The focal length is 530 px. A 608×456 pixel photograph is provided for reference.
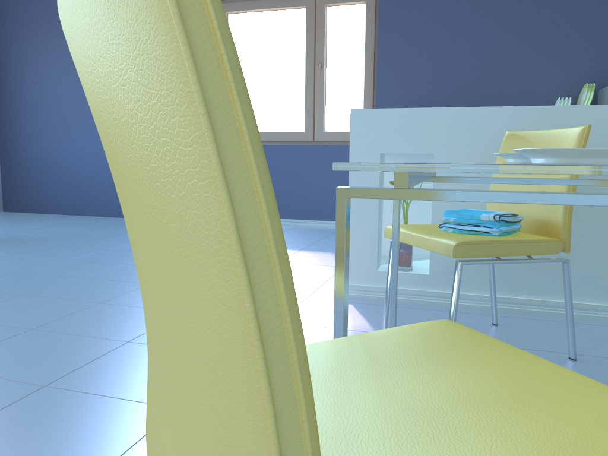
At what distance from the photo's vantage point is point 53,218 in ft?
16.7

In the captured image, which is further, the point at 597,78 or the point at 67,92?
the point at 67,92

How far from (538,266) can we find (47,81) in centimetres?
497

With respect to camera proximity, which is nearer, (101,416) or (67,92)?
(101,416)

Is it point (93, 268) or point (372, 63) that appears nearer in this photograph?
point (93, 268)

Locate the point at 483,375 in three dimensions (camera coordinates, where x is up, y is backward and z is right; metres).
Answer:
(-0.15, -0.53, 0.18)

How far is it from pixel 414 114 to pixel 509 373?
1689 mm

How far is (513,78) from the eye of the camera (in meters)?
3.98

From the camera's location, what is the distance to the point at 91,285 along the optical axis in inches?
96.5

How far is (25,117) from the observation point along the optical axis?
17.6 feet

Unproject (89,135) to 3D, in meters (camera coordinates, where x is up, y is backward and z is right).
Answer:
(0.91, -5.17, -2.11)

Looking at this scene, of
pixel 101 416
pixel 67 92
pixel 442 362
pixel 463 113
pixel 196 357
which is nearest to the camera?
pixel 196 357

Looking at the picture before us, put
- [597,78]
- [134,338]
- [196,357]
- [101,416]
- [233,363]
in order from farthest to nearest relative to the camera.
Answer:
1. [597,78]
2. [134,338]
3. [101,416]
4. [196,357]
5. [233,363]

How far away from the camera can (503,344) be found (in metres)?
0.62

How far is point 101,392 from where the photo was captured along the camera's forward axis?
134 centimetres

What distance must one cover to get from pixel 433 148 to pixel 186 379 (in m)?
1.94

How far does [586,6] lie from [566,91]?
0.60 meters

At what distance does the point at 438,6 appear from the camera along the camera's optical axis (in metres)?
4.07

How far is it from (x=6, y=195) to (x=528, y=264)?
17.6 feet

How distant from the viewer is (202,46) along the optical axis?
0.19 meters

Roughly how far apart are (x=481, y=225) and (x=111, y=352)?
1176 mm

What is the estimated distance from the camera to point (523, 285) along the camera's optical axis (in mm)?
2057

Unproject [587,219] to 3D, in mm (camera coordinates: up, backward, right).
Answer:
(30, -1962, 1057)
